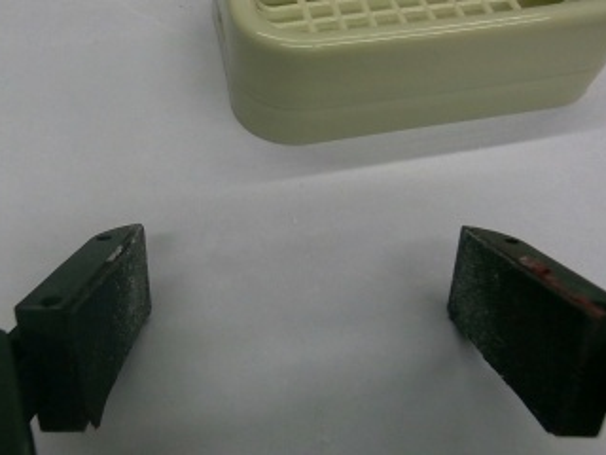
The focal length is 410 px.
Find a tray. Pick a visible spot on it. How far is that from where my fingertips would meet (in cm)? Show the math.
Where the fingertips would meet: pixel (294, 255), depth ≈ 11.4 cm
Tray: pixel (415, 57), depth ≈ 10.8 cm
Forward = object depth - fingertip depth = 10.8 - 11.4 = -0.6 cm
Right of the fingertips ≈ 3.2 cm
Down from the fingertips ≈ -5.2 cm
Distance = √(forward² + right² + down²) = √((-0.6)² + 3.2² + (-5.2)²) = 6.1 cm
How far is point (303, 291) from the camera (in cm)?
10.4
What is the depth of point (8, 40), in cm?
15.1
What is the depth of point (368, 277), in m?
0.106
